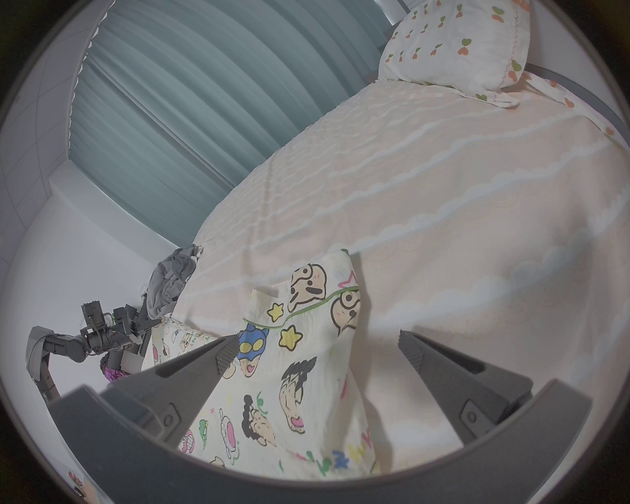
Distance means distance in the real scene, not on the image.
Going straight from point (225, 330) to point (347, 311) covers 211 mm.
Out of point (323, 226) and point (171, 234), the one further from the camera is point (171, 234).
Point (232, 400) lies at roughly 142 mm from the camera.
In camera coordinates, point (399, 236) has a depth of 141 mm.
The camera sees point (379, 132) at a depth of 264 mm.
